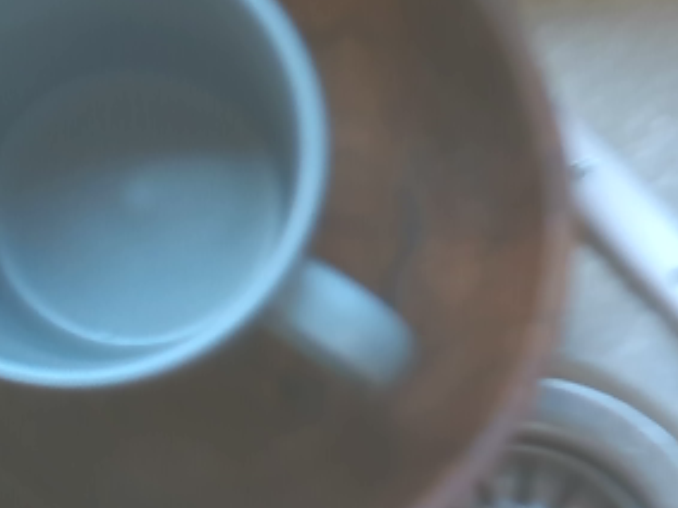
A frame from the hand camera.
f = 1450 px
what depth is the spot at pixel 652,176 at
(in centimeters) 35.2 centimeters
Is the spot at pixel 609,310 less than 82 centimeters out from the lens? Yes
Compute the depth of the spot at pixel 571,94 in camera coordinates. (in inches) 14.0 inches
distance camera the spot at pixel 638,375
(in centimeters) 34.3 centimeters
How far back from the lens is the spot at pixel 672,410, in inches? 13.4 inches
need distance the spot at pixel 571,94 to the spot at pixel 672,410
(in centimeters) 8.2 centimeters
